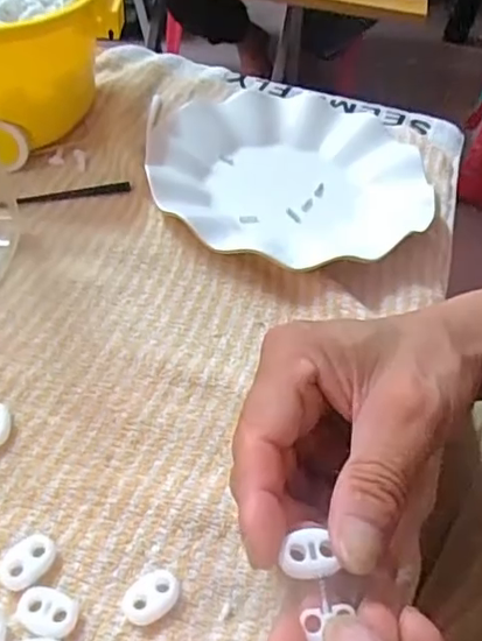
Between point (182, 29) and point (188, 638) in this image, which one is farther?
point (182, 29)

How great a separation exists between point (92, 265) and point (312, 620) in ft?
0.751

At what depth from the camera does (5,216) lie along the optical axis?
0.381 metres

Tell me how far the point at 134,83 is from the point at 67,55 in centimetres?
10.5

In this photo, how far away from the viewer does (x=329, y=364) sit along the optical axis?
0.250 metres

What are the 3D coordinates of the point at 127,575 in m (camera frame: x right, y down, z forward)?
(-0.045, 0.100, 0.269)

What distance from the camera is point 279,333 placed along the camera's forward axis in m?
0.259

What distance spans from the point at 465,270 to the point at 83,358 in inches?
45.68

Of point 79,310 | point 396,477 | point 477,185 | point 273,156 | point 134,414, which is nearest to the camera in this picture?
point 396,477

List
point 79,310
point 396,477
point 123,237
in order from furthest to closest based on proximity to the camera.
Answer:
point 123,237 > point 79,310 > point 396,477

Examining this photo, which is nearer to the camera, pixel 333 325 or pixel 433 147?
pixel 333 325

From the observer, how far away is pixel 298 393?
247mm

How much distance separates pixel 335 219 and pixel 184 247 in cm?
10.2

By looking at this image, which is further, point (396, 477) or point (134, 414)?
point (134, 414)

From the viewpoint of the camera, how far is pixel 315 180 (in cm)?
44.6

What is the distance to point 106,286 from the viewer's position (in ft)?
1.203

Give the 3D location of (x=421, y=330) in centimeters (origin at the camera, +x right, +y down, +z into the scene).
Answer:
(7.3, 0.3, 27.0)

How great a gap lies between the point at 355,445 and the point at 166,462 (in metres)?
0.098

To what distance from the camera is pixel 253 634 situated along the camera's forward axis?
0.259m

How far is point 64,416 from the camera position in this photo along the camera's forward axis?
0.312m

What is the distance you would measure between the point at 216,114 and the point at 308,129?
0.233 ft

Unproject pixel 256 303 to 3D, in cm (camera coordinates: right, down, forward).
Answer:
(0.8, -1.0, 36.9)

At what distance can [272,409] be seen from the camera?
0.796 feet
